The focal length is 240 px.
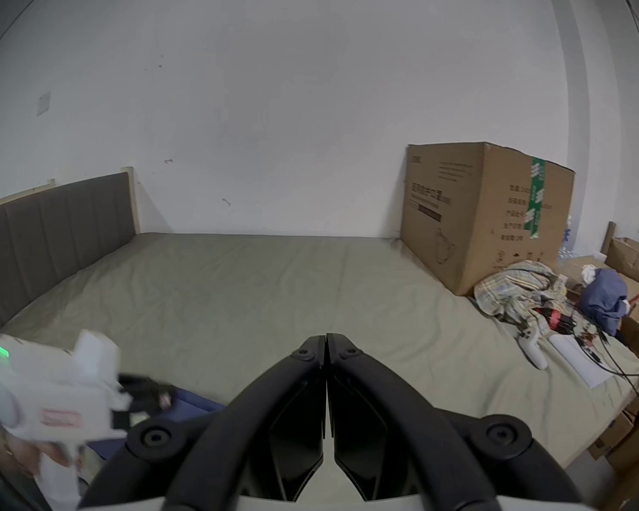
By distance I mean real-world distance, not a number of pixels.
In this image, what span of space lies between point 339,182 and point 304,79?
539 millimetres

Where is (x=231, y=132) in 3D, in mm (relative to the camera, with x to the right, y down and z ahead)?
(-437, -587, 1037)

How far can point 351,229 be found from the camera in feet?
4.11

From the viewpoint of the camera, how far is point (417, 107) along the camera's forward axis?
100.6 cm

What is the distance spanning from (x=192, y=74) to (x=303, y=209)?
0.94 meters

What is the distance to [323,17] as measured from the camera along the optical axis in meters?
0.80

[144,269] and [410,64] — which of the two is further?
[410,64]

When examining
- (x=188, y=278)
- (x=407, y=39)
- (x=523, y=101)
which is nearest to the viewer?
(x=188, y=278)

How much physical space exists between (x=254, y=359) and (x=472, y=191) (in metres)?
0.74

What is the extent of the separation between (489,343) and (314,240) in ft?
2.83

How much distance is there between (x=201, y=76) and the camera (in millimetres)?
904

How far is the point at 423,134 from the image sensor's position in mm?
1065

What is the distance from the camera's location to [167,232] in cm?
119.8

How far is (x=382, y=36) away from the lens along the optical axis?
2.781ft

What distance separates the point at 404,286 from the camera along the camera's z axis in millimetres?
781

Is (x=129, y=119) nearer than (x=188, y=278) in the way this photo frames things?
No

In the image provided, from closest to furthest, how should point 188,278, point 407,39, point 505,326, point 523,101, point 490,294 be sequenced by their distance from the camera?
point 505,326
point 490,294
point 188,278
point 407,39
point 523,101

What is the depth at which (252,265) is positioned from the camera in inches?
34.90

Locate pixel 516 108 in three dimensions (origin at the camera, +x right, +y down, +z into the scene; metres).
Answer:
(1.217, -0.877, 0.973)

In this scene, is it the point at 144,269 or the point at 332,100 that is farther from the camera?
the point at 332,100

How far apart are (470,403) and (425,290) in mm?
439

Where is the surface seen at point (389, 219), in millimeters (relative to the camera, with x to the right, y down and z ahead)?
(368, -186, 1244)

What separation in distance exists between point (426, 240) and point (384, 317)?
48.9 cm
